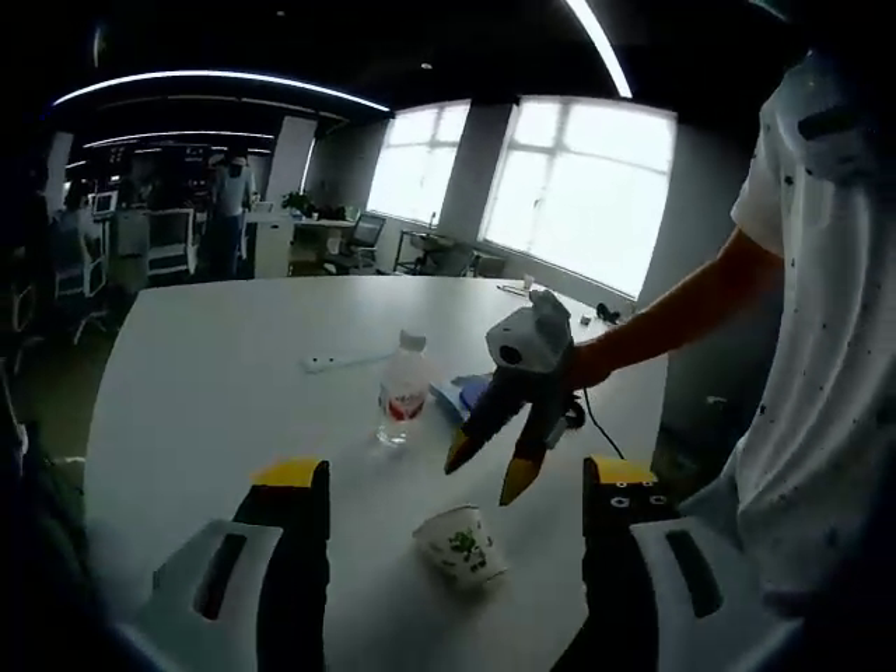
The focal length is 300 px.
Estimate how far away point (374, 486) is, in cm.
31.7
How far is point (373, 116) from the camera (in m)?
4.09
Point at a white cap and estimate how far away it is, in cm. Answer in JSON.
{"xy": [409, 342], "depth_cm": 33.6}
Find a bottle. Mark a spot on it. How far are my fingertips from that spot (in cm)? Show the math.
Where the fingertips would meet: at (450, 445), depth ≈ 12.4 cm
Bottle: at (402, 391), depth ≈ 34.5 cm
Forward = object depth − fingertip depth = 34.5 − 12.4 = 22.1 cm
Right of the fingertips ≈ -6.2 cm
Down from the fingertips ≈ 2.1 cm
Total distance = √(forward² + right² + down²) = √(22.1² + (-6.2)² + 2.1²) = 23.0 cm
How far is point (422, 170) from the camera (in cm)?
356.8
